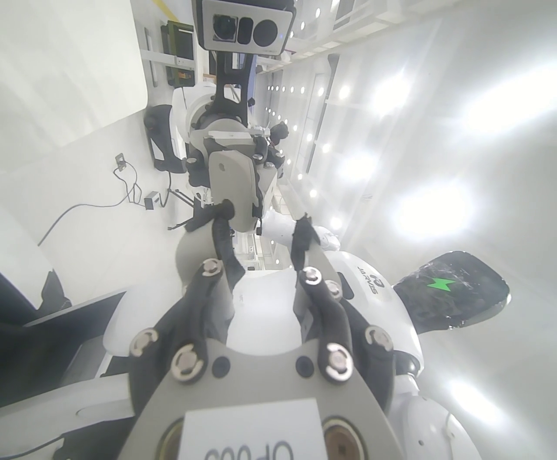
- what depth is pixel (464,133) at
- 4.01 m
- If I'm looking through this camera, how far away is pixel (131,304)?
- 0.39 m
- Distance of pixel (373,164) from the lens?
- 5.64 m
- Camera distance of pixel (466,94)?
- 4.02 m
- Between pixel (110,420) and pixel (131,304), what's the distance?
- 0.21 m
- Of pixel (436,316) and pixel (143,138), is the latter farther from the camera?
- yes
